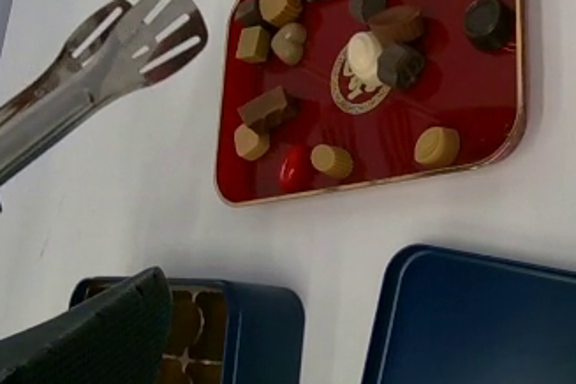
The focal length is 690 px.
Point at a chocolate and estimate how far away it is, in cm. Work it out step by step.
Location: (488, 20)
Edges: (465, 23), (515, 23)
Apparent size = 515 - 465 = 50 px
True size ≈ 2.7 cm
Depth = focal length * true size / apparent size = 690 * 2.7 / 50 = 37.3 cm
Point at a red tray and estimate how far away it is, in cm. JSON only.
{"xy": [469, 90], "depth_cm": 39.1}
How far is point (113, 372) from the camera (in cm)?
11.9
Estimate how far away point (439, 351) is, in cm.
37.1
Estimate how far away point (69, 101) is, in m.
0.35
